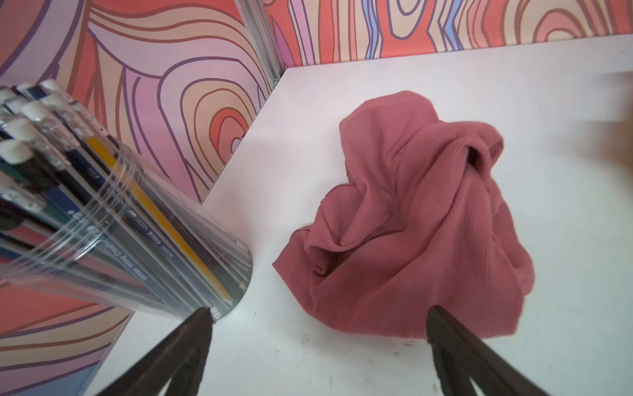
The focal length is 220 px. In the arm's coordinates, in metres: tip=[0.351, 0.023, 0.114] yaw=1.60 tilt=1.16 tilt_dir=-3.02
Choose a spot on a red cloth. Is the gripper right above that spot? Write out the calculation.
Red cloth: at (409, 242)
Where the gripper would land: (345, 352)
Gap right in the image ≈ 0.055 m
Gap up in the image ≈ 0.050 m
Image right, in the arm's axes = (cos(yaw), sin(yaw)) = (cos(1.60), sin(1.60)) = (-0.029, 1.000)
Image up, in the arm's axes = (-sin(yaw), cos(yaw)) = (-1.000, -0.029)
Move = gap right * image right + gap up * image up = 0.055 * (-0.029, 1.000) + 0.050 * (-1.000, -0.029) = (-0.052, 0.054) m
Target = tip + move = (0.351, 0.023) + (-0.052, 0.054) = (0.299, 0.077) m
Distance to move = sqrt((-0.052)^2 + 0.054^2) = 0.075 m
Lined up (within 0.02 m)? 0.075 >= 0.02, so no
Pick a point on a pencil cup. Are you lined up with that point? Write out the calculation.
Pencil cup: at (143, 253)
Where the gripper would land: (345, 352)
Gap right in the image ≈ -0.110 m
Gap up in the image ≈ 0.042 m
Image right, in the arm's axes = (cos(yaw), sin(yaw)) = (cos(1.60), sin(1.60)) = (-0.029, 1.000)
Image up, in the arm's axes = (-sin(yaw), cos(yaw)) = (-1.000, -0.029)
Move = gap right * image right + gap up * image up = -0.110 * (-0.029, 1.000) + 0.042 * (-1.000, -0.029) = (-0.039, -0.111) m
Target = tip + move = (0.351, 0.023) + (-0.039, -0.111) = (0.312, -0.088) m
Distance to move = sqrt((-0.039)^2 + (-0.111)^2) = 0.118 m
Lined up (within 0.02 m)? 0.118 >= 0.02, so no
